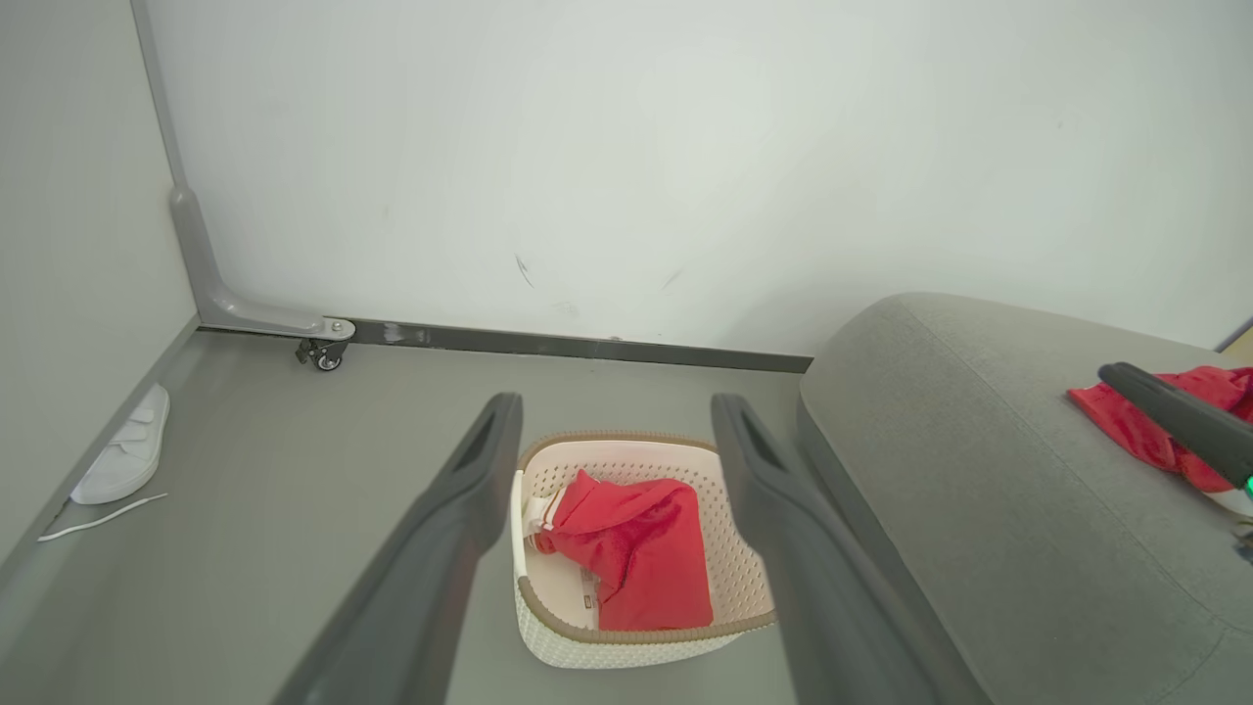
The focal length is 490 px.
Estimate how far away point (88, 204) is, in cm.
44.3
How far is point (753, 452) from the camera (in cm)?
8.4
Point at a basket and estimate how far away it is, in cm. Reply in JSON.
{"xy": [624, 458], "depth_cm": 59.2}
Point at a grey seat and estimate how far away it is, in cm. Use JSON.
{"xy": [1050, 549], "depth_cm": 44.4}
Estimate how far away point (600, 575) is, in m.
0.539
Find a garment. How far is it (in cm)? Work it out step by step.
Location: (624, 530)
Edge pixels: (560, 553), (703, 544)
Apparent size = √((703 - 560)² + (553 - 544)²) = 143 px
True size ≈ 16.0 cm
Depth = focal length · true size / apparent size = 490 · 16.0 / 143 = 54.8 cm
